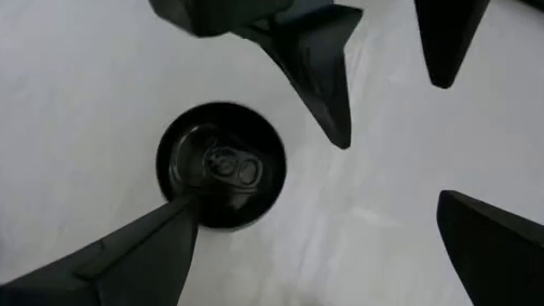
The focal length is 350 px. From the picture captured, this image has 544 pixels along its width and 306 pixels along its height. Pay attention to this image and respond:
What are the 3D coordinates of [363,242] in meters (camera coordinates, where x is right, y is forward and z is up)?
(0.081, 0.312, -0.079)

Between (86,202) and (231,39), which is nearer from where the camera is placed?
(86,202)

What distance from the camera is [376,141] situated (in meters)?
0.337

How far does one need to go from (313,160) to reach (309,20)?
22.2 centimetres

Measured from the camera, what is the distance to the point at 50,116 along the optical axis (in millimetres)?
290

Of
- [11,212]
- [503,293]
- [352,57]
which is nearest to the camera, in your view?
[503,293]

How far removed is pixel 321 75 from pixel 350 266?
8.73 inches

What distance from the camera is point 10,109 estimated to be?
0.286 m

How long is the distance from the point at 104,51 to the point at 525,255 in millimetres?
329

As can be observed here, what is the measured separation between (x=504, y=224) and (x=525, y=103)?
1.232 ft

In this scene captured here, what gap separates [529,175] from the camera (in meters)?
0.359

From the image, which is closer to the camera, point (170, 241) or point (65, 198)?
point (170, 241)

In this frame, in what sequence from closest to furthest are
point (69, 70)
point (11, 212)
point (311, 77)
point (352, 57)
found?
point (311, 77) → point (11, 212) → point (69, 70) → point (352, 57)

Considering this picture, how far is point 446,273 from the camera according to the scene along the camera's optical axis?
319 millimetres

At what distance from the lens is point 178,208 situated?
0.308ft

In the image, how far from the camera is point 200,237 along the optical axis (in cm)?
28.9

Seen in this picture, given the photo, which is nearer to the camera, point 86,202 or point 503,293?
point 503,293

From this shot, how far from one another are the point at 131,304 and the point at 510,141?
406mm

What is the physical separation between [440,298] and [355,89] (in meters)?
0.208

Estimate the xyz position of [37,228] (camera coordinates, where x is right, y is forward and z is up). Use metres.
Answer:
(-0.178, 0.270, -0.057)

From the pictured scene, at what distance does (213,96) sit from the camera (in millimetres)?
318

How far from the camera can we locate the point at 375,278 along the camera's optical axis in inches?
12.06

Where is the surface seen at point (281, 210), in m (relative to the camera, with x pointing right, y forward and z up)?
(0.008, 0.306, -0.049)
